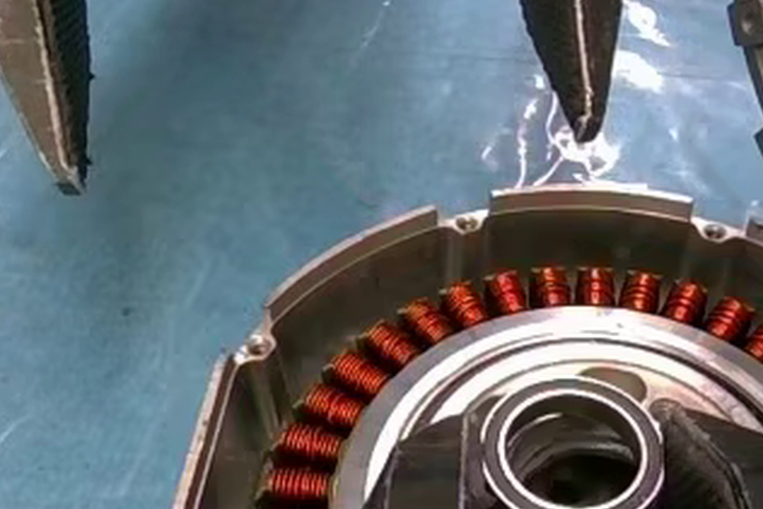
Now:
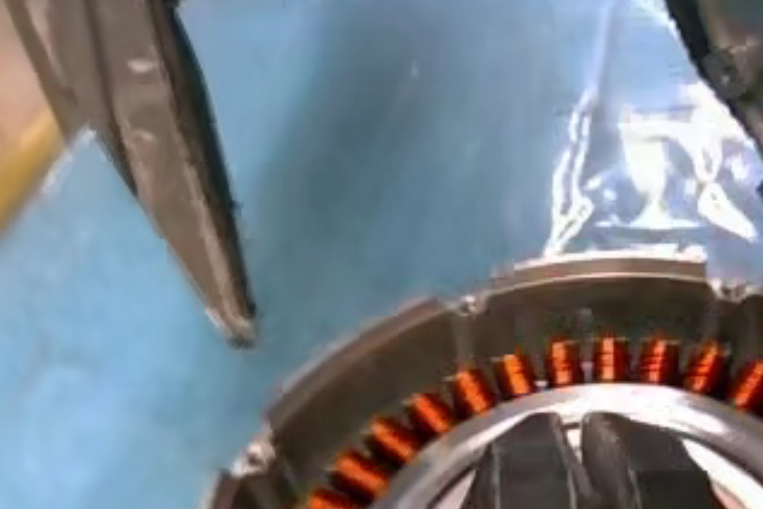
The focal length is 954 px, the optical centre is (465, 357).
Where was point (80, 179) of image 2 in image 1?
hidden
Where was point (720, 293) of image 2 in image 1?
[704, 233]
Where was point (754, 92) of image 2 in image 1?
out of view
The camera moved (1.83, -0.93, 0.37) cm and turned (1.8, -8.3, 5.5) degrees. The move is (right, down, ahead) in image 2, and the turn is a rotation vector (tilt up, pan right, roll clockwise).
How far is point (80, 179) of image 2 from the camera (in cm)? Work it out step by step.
Match in image 1: hidden, so can't triangulate
Depth ≈ 22.3 cm
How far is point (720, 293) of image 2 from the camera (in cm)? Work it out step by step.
Match in image 1: (704, 233)
Lens distortion: small
Without the rotation = (704, 233) rotated by (-1.8, 8.3, -5.5) degrees = (844, 228)
Parallax in x = 844 − 720 = 124 px
Pixels from centre = 844 − 465 = 379 px
Depth = (focal length × move right − pixels from centre × move ahead) ÷ parallax = (954 × 1.83 − 379 × 0.37) ÷ 124 = (1745.82 − 140.23) ÷ 124 = 1605.59 ÷ 124 = 12.9 cm
